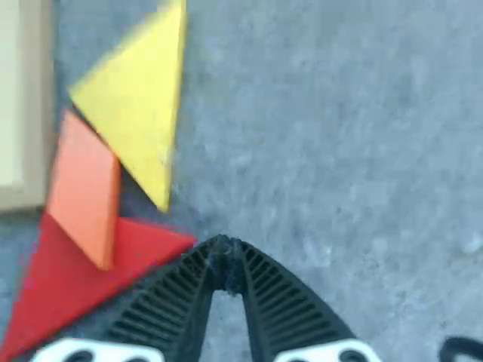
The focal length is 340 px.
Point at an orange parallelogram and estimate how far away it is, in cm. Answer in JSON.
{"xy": [84, 189], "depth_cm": 15.0}
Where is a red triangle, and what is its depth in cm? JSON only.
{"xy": [45, 302], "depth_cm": 14.6}
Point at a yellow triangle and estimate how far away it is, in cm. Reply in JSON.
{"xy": [144, 99], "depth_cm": 16.1}
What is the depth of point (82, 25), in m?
0.18
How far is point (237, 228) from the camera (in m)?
0.15
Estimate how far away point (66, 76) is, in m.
0.17
